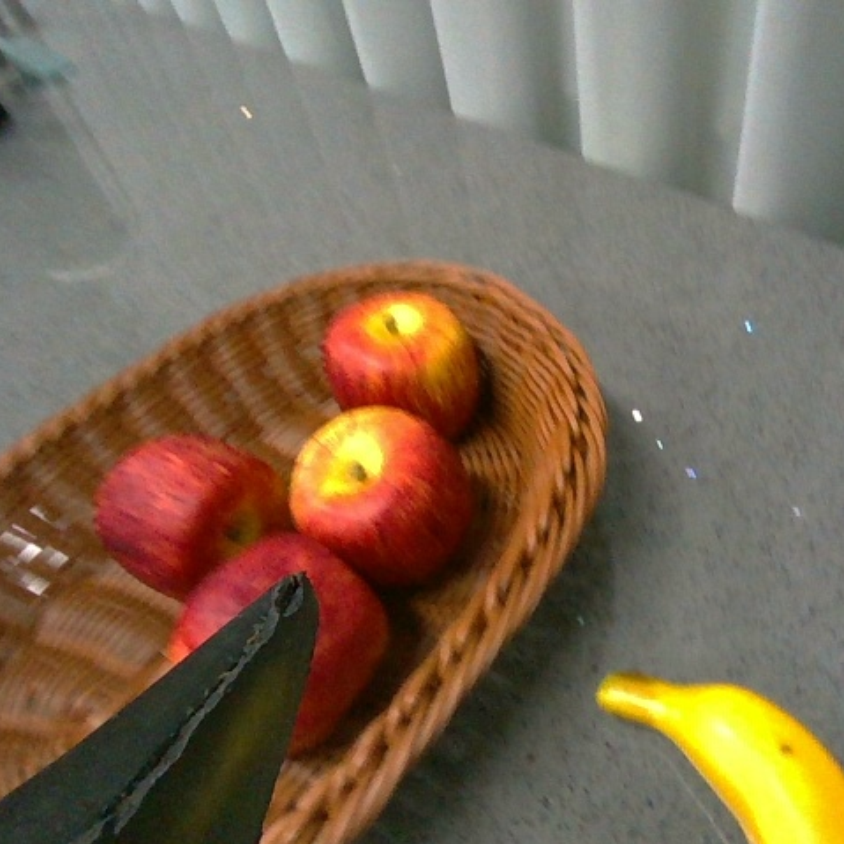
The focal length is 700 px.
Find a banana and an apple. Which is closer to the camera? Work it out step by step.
Banana: at (786, 788), depth ≈ 21.2 cm
Apple: at (383, 492), depth ≈ 25.8 cm
Comparison: 21.2 < 25.8
Closer to the camera: banana
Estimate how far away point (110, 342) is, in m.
0.48
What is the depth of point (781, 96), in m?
0.42
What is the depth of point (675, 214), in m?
0.50
